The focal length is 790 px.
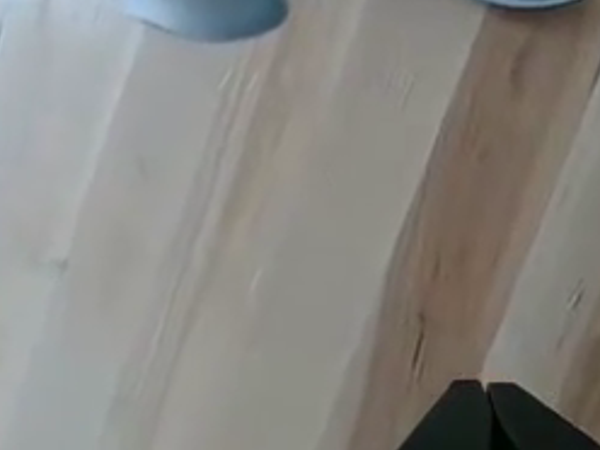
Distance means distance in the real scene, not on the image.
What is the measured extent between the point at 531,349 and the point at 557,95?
0.08 meters

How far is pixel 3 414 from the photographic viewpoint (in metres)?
0.34

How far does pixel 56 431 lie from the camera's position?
12.94 inches

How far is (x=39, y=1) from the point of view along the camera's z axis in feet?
1.18

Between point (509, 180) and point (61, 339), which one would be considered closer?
point (509, 180)

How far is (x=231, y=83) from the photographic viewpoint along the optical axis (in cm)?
30.7

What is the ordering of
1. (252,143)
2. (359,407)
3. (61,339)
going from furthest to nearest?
(61,339)
(252,143)
(359,407)

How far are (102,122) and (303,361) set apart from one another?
0.13m

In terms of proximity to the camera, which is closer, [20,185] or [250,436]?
[250,436]

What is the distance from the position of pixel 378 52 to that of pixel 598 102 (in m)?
0.08

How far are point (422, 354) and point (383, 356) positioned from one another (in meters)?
0.01

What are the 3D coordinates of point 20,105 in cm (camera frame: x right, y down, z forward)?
(-11.7, -5.0, 35.8)

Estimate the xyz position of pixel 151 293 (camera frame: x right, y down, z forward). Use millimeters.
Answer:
(-56, 27, 313)

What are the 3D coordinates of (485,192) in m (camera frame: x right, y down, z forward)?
(0.061, -0.011, 0.253)

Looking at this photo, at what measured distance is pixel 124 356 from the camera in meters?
0.32

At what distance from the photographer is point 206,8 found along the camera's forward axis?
1.032ft

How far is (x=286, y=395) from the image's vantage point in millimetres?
280

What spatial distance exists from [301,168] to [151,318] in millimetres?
85

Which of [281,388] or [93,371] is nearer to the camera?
[281,388]

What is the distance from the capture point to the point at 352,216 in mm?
276

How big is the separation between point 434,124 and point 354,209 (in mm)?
40

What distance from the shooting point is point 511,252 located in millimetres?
246

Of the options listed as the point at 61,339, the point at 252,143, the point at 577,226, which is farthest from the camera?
the point at 61,339
